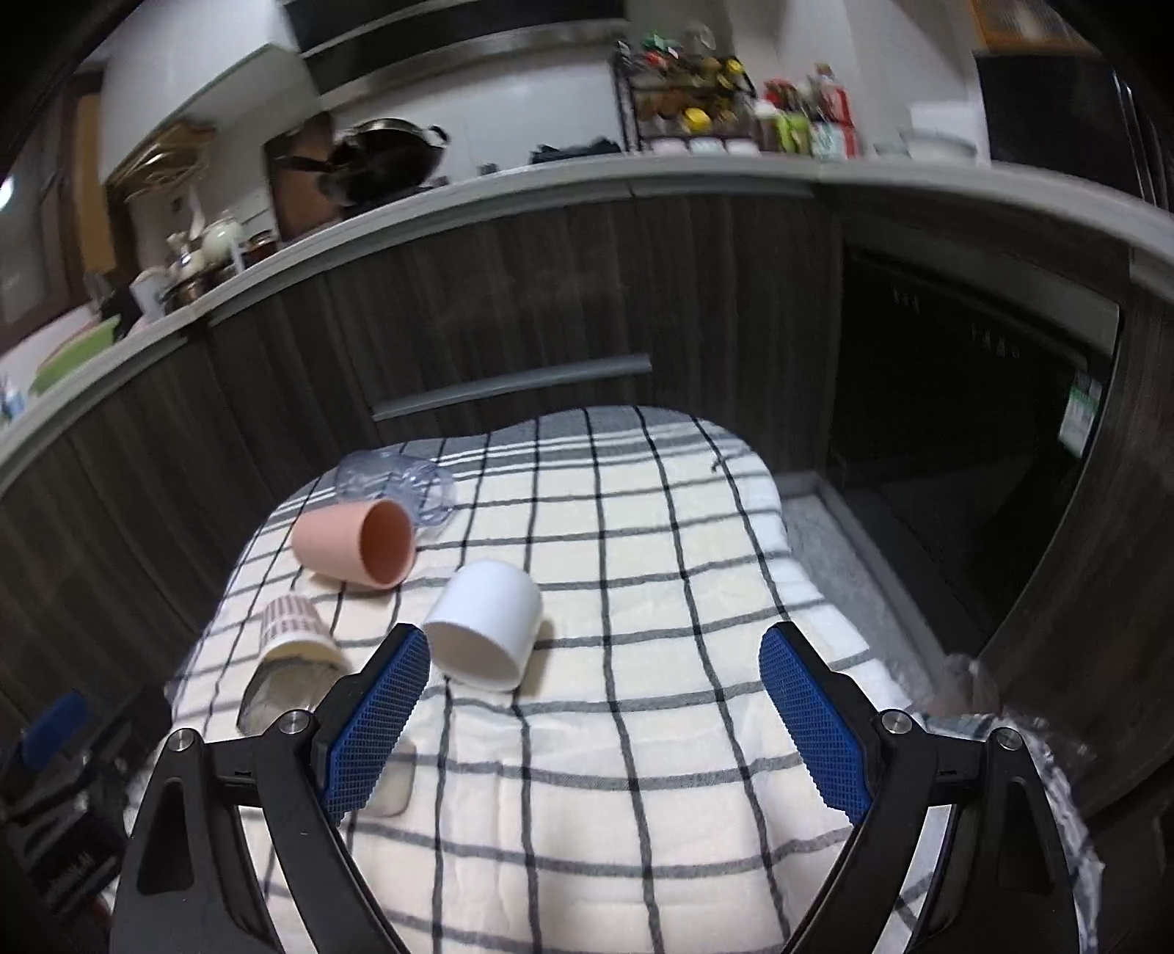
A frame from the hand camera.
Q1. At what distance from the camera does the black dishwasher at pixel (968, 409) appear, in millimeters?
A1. ~467 mm

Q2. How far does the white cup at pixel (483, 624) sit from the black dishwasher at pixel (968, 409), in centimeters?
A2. ~66.4 cm

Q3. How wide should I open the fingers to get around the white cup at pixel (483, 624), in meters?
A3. ~0.062 m

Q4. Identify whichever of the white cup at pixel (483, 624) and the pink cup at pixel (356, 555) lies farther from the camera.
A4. the pink cup

